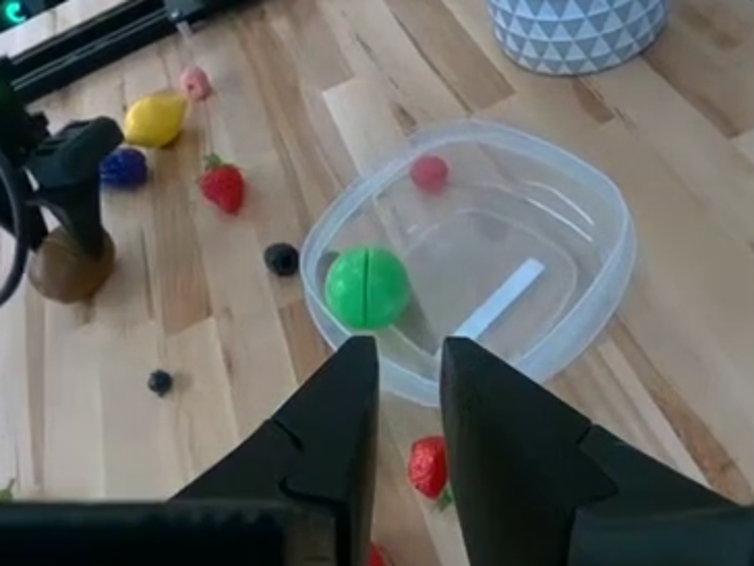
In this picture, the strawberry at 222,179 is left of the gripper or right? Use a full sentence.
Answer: With respect to the fingers, the strawberry at 222,179 is located on the left.
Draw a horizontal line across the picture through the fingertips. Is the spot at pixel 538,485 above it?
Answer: No.
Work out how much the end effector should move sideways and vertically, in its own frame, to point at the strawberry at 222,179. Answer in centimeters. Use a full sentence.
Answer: To line the gripper up with the strawberry at 222,179 in its own frame, it should move 11.4 cm left and 6.3 cm down.
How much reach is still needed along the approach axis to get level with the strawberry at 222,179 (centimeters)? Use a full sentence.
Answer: In the pointing direction, the distance still to close between the jaws and the strawberry at 222,179 is 39.6 cm.
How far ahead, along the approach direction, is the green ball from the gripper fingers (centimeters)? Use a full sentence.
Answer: Measured along the approach axis, the fingertips are short of the green ball by 25.4 cm.
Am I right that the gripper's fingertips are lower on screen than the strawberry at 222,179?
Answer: Yes.
